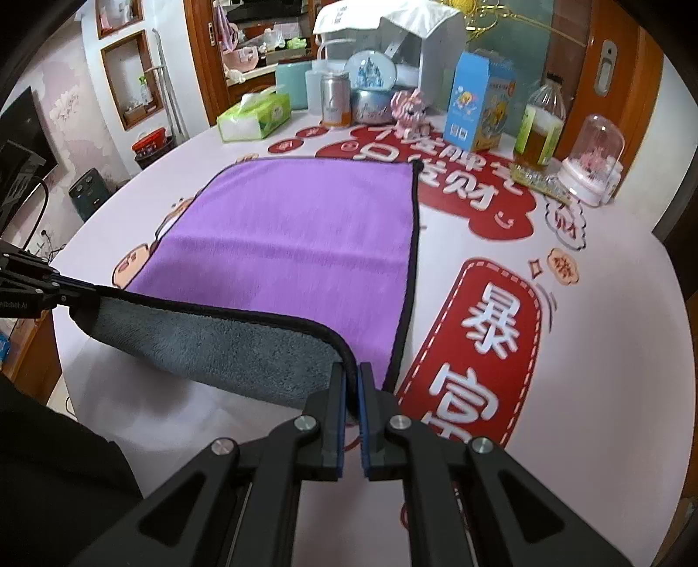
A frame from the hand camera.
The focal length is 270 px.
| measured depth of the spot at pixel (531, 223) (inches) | 10.9 |
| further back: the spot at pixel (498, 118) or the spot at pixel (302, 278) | spot at pixel (498, 118) |
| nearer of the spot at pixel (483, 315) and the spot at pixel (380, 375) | spot at pixel (380, 375) |
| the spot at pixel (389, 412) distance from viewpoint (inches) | 3.4 |
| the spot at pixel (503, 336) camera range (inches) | 7.8 |
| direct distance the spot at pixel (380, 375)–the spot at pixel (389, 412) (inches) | 3.7 |
